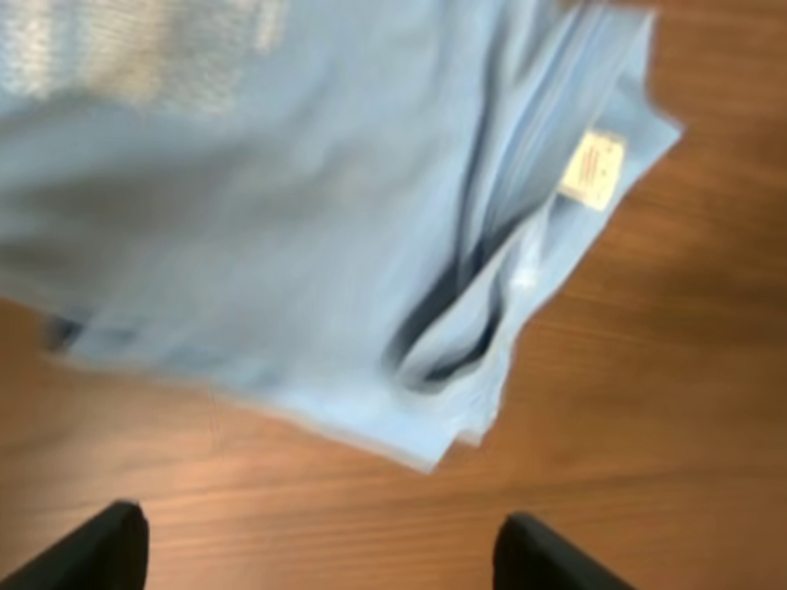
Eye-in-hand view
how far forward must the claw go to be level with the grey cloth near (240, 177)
15.4 centimeters.

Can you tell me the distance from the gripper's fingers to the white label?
17.8 centimeters.

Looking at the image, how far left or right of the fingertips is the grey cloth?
3.1 centimeters to the left.

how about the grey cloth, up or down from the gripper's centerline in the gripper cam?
Up.

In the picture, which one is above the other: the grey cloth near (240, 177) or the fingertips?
The grey cloth near (240, 177).

